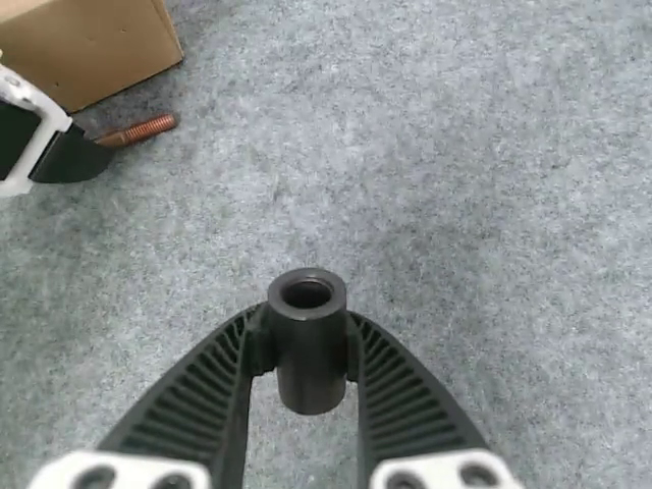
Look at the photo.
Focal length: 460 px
Determine whether the surface at 580,309 or the dark sleeve near 305,356 is closer to the camera. Reply in plain English.
It's the dark sleeve near 305,356.
Determine whether the surface at 122,68 is positioned at a distance of less than 40 centimetres from the camera.
yes
How far into the scene is the surface at 345,334, counting from the camera in centimetres? Round it. Reply in plain English.
Somewhere near 12 centimetres.
Could you figure out which of the surface at 544,442 and the surface at 502,80 is farther away? Reply in plain English.
The surface at 502,80 is further.
